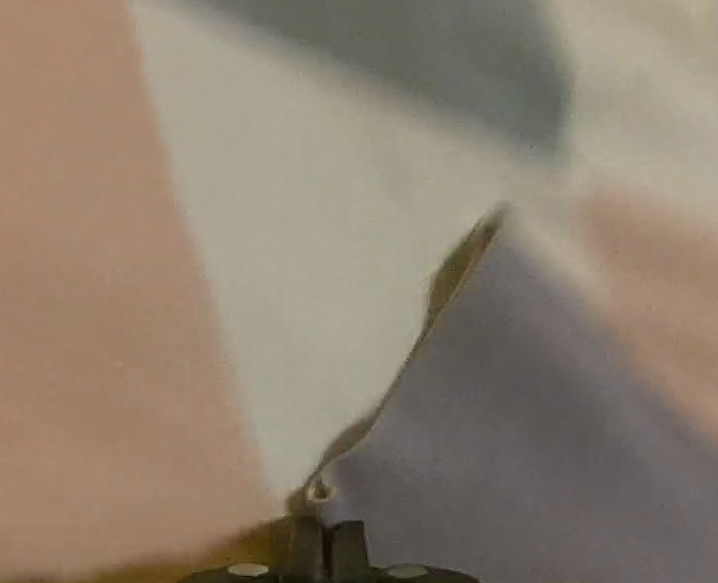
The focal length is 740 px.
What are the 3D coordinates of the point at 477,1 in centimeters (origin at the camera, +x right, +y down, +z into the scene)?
(3.1, -7.5, 18.1)

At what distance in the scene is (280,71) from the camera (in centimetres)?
15.4

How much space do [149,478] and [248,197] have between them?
59 millimetres

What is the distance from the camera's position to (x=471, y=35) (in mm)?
180

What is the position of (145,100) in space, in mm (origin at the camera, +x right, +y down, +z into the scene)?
(-41, -37, 137)

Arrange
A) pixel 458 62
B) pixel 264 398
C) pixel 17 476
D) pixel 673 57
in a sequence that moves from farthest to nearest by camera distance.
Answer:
pixel 673 57 > pixel 458 62 > pixel 264 398 > pixel 17 476

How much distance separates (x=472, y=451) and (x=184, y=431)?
0.066 m

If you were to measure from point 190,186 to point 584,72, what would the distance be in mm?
122

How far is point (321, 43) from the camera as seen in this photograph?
0.522 feet

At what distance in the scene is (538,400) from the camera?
6.90 inches

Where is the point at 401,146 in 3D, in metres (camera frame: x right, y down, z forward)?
(0.010, -0.034, 0.171)

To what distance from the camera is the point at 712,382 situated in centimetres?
22.0

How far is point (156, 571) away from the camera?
5.16 inches

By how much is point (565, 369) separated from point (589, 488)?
3.2 cm

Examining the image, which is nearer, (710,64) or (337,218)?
(337,218)

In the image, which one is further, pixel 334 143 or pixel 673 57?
pixel 673 57

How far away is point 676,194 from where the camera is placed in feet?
0.724

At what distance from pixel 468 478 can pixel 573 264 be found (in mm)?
68

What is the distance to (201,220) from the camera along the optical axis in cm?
14.4

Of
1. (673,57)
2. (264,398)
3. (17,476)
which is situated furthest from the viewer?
(673,57)

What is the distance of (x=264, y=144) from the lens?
15.2 centimetres

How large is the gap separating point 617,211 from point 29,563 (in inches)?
6.95

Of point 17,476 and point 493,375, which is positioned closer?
point 17,476
